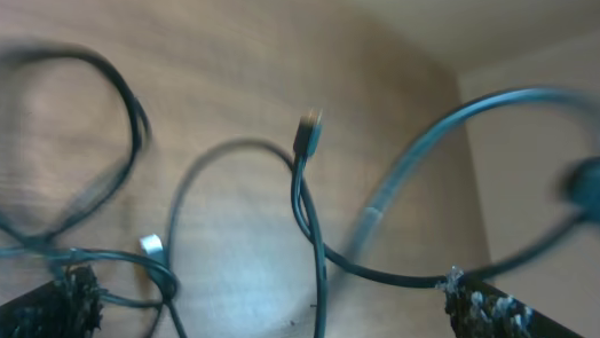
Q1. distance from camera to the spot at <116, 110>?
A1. 31.8 centimetres

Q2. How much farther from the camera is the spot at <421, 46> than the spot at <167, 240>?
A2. 47.2 centimetres

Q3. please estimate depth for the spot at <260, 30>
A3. 47.3 centimetres

